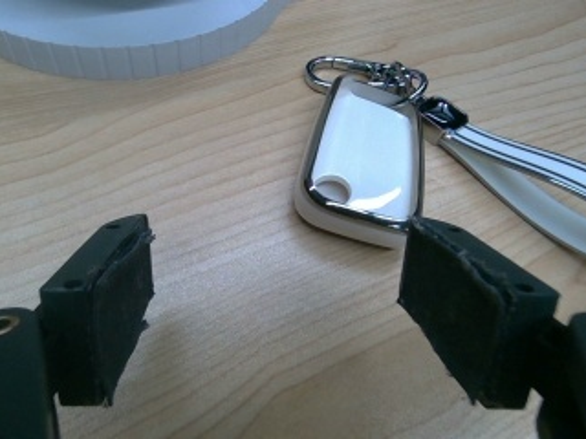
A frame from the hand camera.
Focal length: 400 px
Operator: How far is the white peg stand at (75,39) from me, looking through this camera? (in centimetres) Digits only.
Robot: 16.0
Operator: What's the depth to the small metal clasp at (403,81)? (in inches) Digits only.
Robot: 6.6
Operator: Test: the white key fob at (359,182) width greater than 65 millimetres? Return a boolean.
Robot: false
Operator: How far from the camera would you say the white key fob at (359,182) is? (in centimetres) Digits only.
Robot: 13.1
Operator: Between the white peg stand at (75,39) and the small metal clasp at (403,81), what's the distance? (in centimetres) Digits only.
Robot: 13.7
